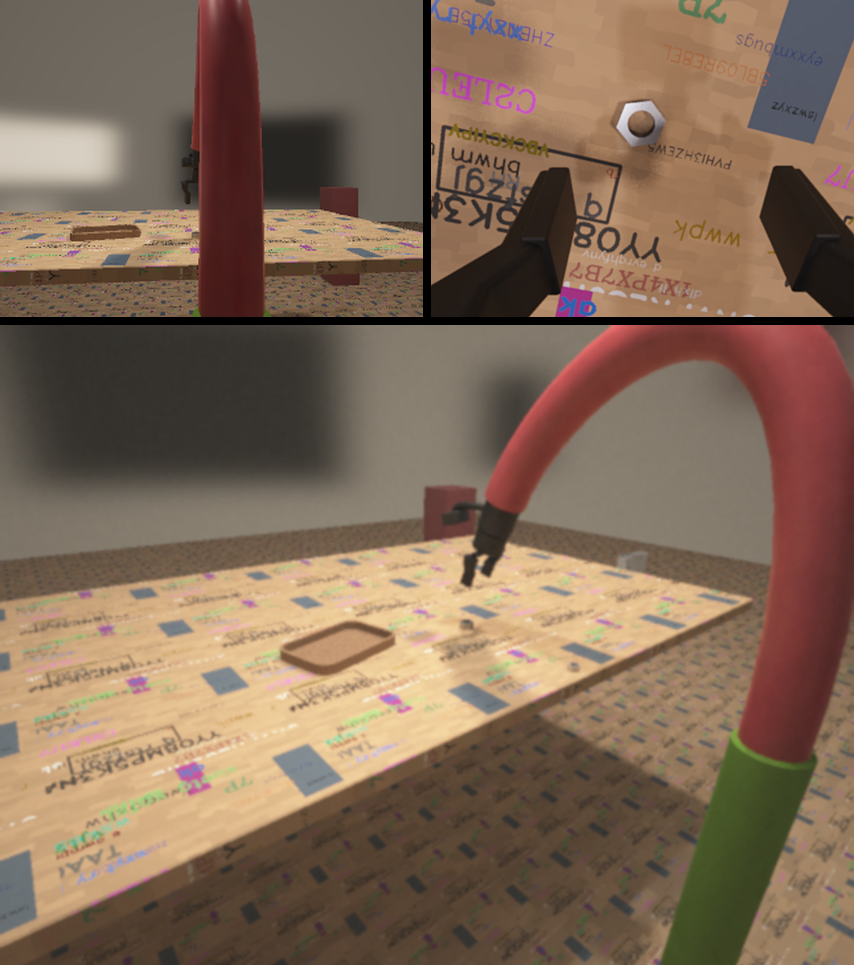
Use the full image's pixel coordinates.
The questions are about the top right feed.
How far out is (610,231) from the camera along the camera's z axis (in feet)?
0.727

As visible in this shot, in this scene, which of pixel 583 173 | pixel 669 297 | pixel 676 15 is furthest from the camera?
pixel 669 297

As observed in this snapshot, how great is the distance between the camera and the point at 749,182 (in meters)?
0.217

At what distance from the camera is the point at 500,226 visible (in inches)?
8.54

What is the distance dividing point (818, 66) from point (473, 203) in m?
0.239

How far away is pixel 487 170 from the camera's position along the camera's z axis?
20.7 cm

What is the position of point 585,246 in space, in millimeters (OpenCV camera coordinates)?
(-40, 62, 224)

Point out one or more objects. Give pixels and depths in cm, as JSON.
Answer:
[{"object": "nut", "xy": [645, 136], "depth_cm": 19.4}]

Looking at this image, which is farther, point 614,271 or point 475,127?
point 614,271

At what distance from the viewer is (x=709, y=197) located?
21.8cm

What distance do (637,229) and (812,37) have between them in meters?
0.167

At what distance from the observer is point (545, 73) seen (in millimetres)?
193

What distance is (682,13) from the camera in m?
0.188

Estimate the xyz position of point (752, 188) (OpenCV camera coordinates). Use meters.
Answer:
(0.075, 0.020, 0.218)

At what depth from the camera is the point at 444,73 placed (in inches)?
7.50

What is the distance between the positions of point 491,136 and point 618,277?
0.130 metres

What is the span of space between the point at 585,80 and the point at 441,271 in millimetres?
168

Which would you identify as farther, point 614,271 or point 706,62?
point 614,271
